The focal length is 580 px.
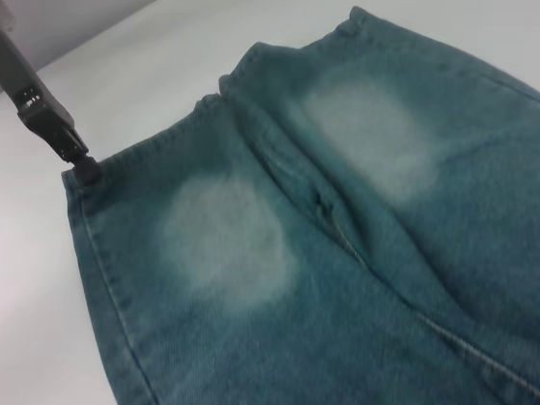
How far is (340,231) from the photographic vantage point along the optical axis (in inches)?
15.61

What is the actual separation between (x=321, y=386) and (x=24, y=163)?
0.46 m

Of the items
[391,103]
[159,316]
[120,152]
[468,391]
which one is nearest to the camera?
[468,391]

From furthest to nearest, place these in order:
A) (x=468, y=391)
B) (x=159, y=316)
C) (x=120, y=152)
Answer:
(x=120, y=152)
(x=159, y=316)
(x=468, y=391)

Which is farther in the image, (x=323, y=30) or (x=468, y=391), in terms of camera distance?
(x=323, y=30)

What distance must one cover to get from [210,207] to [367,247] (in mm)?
156

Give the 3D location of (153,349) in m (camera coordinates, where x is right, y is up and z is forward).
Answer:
(-0.079, -0.100, 0.401)

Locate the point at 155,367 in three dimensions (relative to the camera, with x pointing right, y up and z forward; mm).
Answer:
(-76, -109, 390)

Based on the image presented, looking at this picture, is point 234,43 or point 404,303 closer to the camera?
point 404,303

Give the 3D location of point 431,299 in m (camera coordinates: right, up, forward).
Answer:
(0.093, -0.056, 0.336)

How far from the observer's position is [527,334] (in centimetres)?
30.9

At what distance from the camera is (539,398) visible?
0.28 metres

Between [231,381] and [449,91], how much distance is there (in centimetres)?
28.5

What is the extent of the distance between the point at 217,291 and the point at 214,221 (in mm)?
72

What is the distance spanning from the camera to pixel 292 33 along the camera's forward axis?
0.64 m

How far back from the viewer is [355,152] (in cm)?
46.4

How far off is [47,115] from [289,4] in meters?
0.34

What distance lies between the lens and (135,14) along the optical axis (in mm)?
846

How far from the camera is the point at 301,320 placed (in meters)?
0.37

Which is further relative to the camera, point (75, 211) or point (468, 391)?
point (75, 211)

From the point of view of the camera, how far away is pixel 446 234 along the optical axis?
0.37 meters

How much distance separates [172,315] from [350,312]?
0.436 ft

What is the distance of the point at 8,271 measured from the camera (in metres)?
0.53
